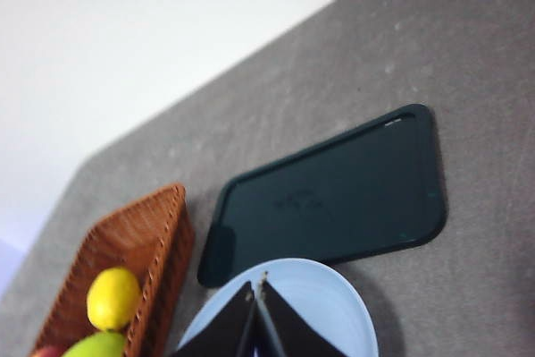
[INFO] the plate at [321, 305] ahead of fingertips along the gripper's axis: 7.1 in.
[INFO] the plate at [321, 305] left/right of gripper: Right.
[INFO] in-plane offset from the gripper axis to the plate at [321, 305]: Right 2.1 in; down 4.8 in.
